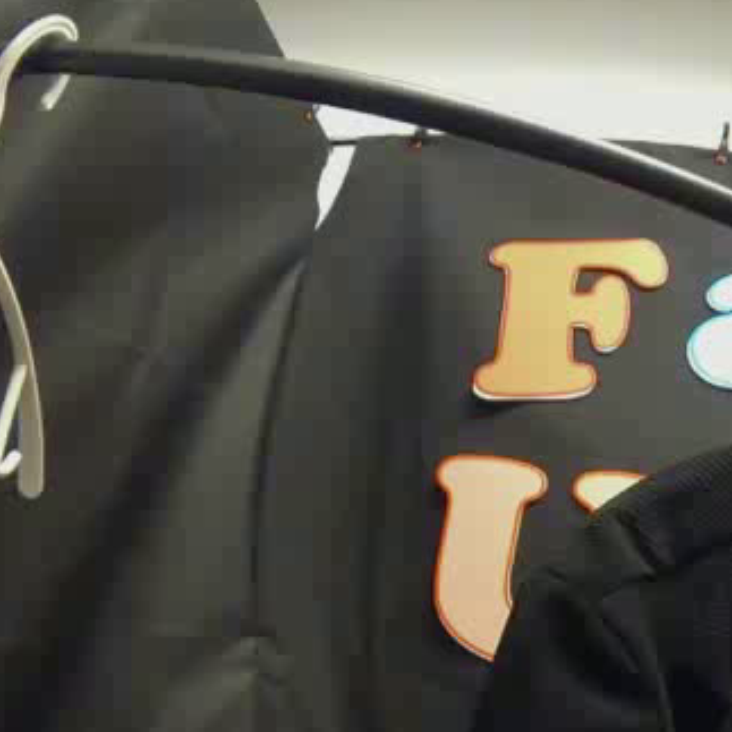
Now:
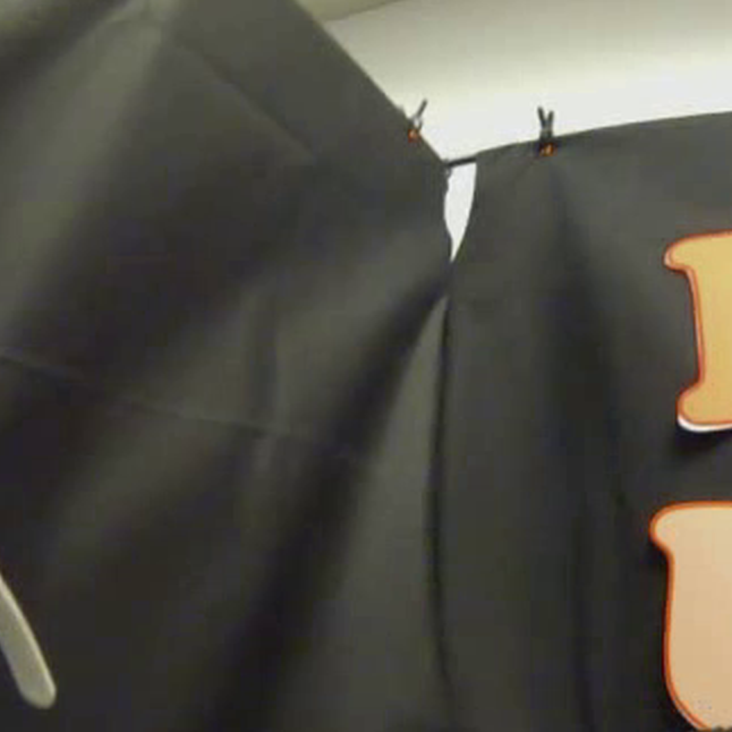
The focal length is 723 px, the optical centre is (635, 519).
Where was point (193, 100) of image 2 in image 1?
[150, 73]
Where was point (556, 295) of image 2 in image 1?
[394, 273]
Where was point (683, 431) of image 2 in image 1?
[475, 397]
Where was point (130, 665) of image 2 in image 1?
[21, 530]
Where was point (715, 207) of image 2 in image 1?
[540, 219]
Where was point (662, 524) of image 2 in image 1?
[447, 470]
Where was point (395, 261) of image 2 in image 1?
[270, 227]
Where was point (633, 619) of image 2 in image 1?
[413, 546]
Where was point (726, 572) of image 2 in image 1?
[491, 514]
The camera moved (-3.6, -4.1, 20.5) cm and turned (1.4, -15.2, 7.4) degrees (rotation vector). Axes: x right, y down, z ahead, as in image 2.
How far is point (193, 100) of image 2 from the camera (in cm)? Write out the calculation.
In image 1: (150, 73)
Lens distortion: too large to triangulate
Depth ≈ 54.1 cm
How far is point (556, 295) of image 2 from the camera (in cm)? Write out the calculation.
In image 1: (394, 273)
Lens distortion: too large to triangulate
Depth ≈ 100.3 cm
